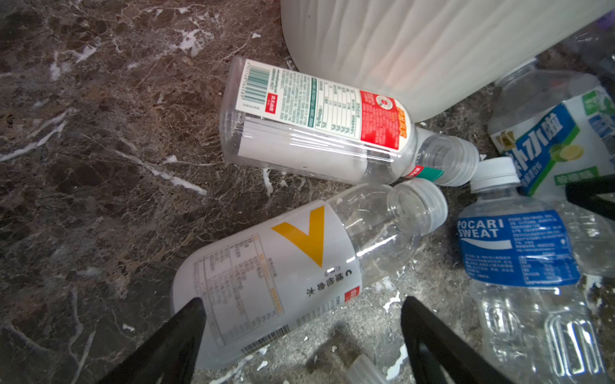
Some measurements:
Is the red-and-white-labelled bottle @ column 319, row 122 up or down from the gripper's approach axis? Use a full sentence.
For pointing at the red-and-white-labelled bottle @ column 319, row 122, the required vertical shift in the gripper frame is up.
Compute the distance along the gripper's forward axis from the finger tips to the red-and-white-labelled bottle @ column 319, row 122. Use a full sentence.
Ignoring sideways offset, the red-and-white-labelled bottle @ column 319, row 122 is ahead of the fingertips along the gripper's axis by 3.0 inches.
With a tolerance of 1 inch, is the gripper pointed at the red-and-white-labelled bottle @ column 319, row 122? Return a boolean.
false
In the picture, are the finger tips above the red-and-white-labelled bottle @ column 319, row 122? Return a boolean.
False.
